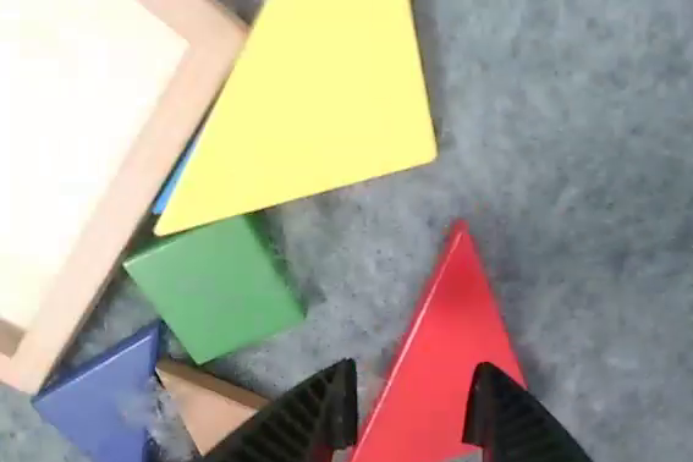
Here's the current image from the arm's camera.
**The gripper is over the green square and must go to the red triangle at <411, 433>. Which way across the image should it move, left or right?**
right

**In a horizontally flipped copy of this photo, is the red triangle at <411, 433> to the right or left of the green square?**
left

**If pixel rows were numbered from the bottom of the photo upward, which of the red triangle at <411, 433> or the yellow triangle at <322, 110> would sit on a lower-numbered row?**
the red triangle

